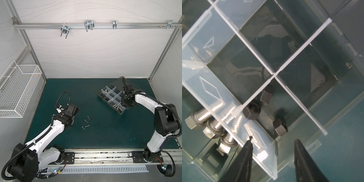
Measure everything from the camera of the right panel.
Where is the box at column 359, row 96 left-right relative to the gripper fingers, and how far?
Answer:
Right 9.6 cm
what depth is the box at column 359, row 96 at
Answer:
Around 11.1 cm
